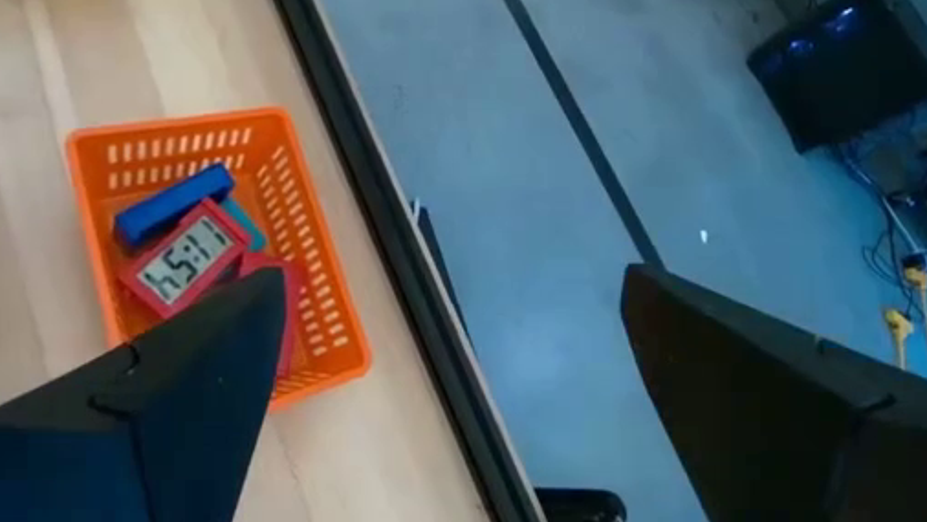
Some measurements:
Which way must you shift to be aligned with the orange tray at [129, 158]: left or right? Tell me briefly.
Answer: Should be left.
How far into the scene is the orange tray, counting from the camera? (in millimetres) Tell me briefly.
Answer: The depth is 309 mm.
